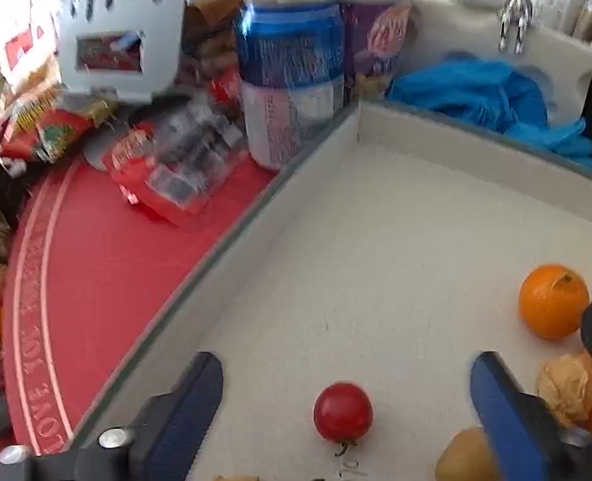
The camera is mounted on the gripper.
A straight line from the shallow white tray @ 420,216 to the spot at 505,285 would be 63 millimetres long.
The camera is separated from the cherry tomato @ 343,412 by 126 millimetres.
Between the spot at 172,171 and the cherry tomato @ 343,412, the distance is 179 millimetres.
